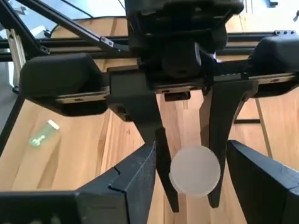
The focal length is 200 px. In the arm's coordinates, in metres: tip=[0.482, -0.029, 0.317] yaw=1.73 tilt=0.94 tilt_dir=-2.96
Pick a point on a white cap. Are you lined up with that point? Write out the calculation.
White cap: at (193, 170)
Going straight down, the gripper lands at: (194, 148)
Offset right in the image ≈ -0.001 m
Offset up in the image ≈ -0.011 m
Image right, in the arm's axes = (cos(yaw), sin(yaw)) = (cos(1.73), sin(1.73)) = (-0.159, 0.987)
Image up, in the arm's axes = (-sin(yaw), cos(yaw)) = (-0.987, -0.159)
Move = offset right × image right + offset up × image up = -0.001 × (-0.159, 0.987) + (-0.011) × (-0.987, -0.159) = (0.011, 0.001) m
Goal = tip + move = (0.482, -0.029) + (0.011, 0.001) = (0.493, -0.028) m
Length of the move = √(0.011² + 0.001²) = 0.011 m
Lined up (within 0.02 m)? 0.011 < 0.02, so yes
